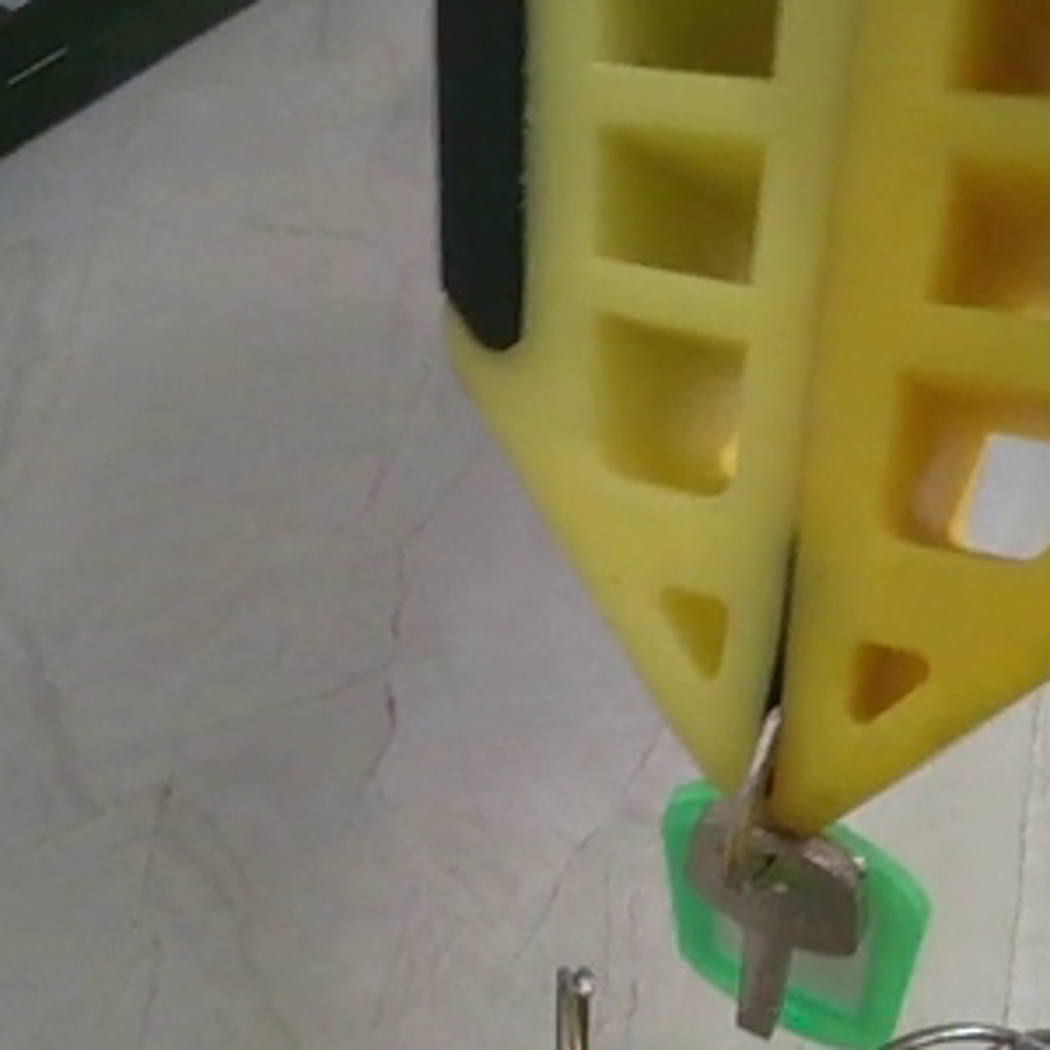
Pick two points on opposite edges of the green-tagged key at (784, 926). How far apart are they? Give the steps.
Actual size ~ 1.9 cm
Opposite edges: (673, 890), (916, 969)
Size in pixels = sqrt((916 - 673)**2 + (969 - 890)**2) = 256 px
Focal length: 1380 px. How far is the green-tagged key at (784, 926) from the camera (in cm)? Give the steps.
Depth = focal length * actual size / size in pixels = 1380 * 1.9 / 256 = 10.2 cm
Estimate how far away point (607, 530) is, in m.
0.09
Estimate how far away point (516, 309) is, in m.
0.08
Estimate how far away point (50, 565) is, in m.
0.35
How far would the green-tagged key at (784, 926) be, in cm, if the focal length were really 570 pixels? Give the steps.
Depth = focal length * actual size / size in pixels = 570 * 1.9 / 256 = 4.2 cm
